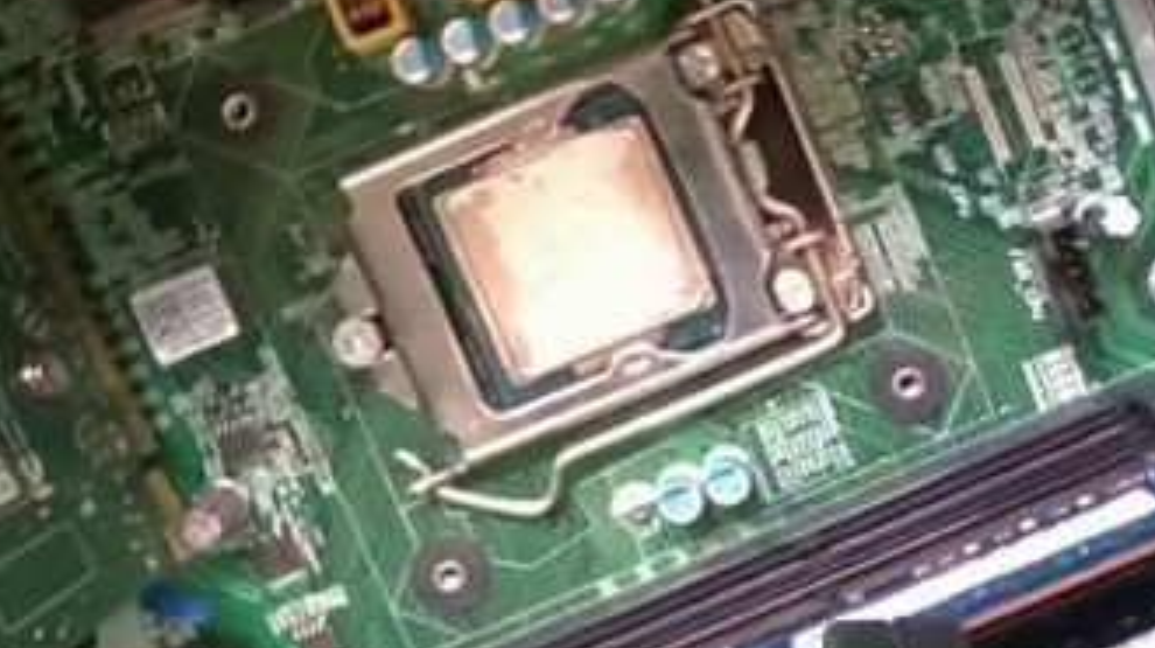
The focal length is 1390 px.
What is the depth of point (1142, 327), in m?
0.211
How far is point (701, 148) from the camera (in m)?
0.200
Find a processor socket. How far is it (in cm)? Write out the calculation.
Position in the image: (621, 246)
Endpoints: (389, 350), (817, 157)
Span in the image = √((817 - 389)² + (350 - 157)²) = 470 px
True span ≈ 6.8 cm
Distance from the camera = focal length · true span / span in the image = 1390 · 6.8 / 470 = 20.1 cm
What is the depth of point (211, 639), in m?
0.207
